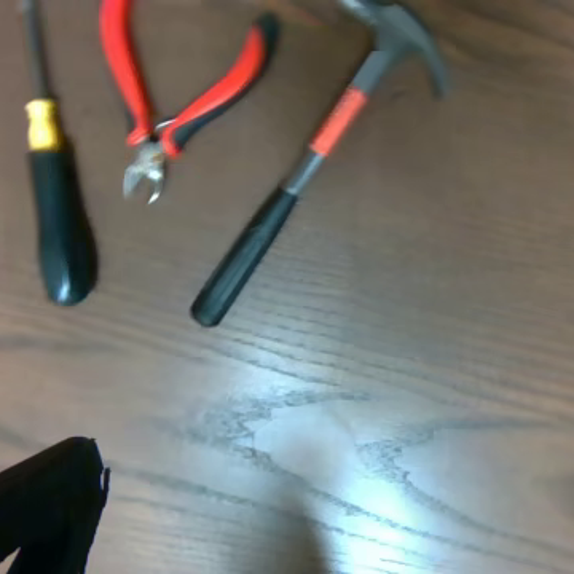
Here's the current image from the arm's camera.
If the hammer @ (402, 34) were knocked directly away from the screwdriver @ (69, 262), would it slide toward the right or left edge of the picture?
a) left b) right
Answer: b
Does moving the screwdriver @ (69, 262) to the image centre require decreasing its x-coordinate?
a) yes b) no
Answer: b
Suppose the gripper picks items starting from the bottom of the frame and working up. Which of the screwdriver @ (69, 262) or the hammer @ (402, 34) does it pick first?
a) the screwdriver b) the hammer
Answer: a
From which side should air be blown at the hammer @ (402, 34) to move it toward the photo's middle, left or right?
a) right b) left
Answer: a
